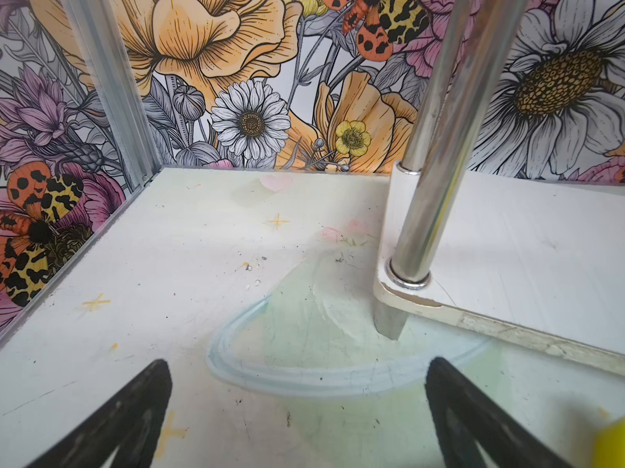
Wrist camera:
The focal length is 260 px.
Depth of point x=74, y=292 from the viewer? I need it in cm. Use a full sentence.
In this image, the depth of point x=74, y=292 is roughly 23.9 cm.
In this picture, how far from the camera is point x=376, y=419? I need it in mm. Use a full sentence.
Measured from the camera, point x=376, y=419 is 183 mm away.
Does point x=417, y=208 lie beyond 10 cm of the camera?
yes
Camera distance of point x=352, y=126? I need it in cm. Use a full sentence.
The z-distance from the camera to point x=352, y=126 is 42.8 cm.
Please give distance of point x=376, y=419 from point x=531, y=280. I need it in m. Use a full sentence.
The vector from point x=376, y=419 to point x=531, y=280 has a length of 0.140 m.
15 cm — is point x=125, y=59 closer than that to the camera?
no
